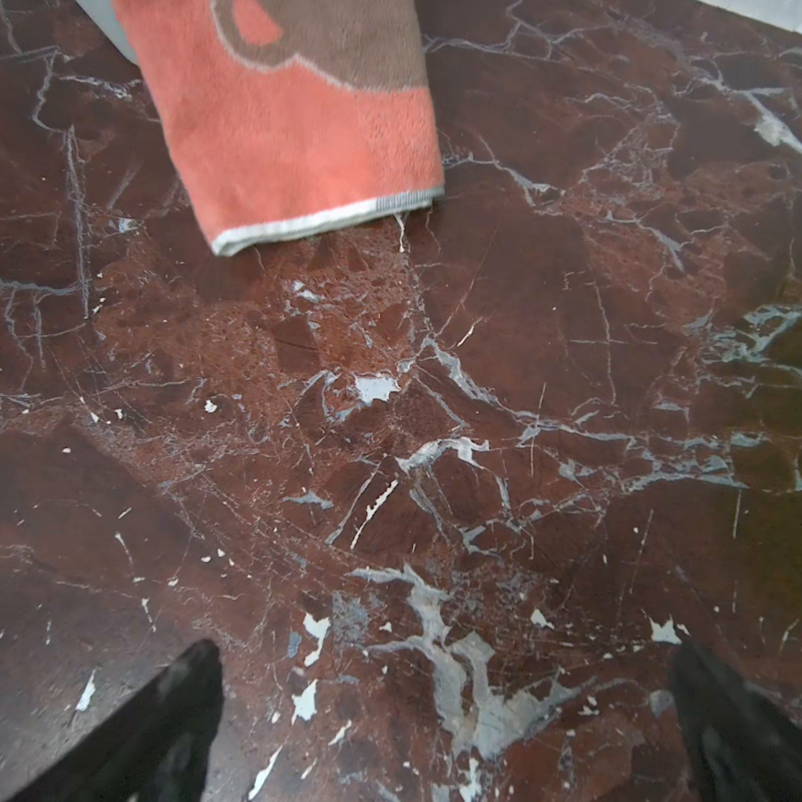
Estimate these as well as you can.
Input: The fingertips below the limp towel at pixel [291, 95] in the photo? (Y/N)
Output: Y
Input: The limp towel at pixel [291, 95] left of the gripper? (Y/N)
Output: Y
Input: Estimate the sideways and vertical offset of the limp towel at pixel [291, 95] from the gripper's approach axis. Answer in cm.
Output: left by 7.1 cm / up by 11.4 cm
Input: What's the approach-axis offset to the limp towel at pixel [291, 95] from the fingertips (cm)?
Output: around 20.3 cm
